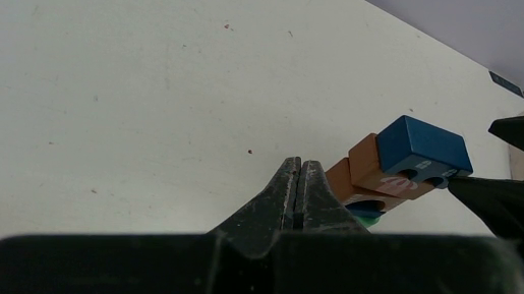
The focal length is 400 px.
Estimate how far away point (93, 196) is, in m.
0.285
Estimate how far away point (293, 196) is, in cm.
10.4
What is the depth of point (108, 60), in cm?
35.0
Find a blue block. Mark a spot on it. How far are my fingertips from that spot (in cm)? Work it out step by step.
Where the fingertips would meet: at (303, 168), depth ≈ 14.9 cm
Blue block: at (414, 148), depth ≈ 24.7 cm
Ahead = object depth - fingertip depth = 24.7 - 14.9 = 9.8 cm
Right of the fingertips ≈ 6.5 cm
Down from the fingertips ≈ -0.2 cm
Distance = √(ahead² + right² + down²) = √(9.8² + 6.5² + (-0.2)²) = 11.8 cm
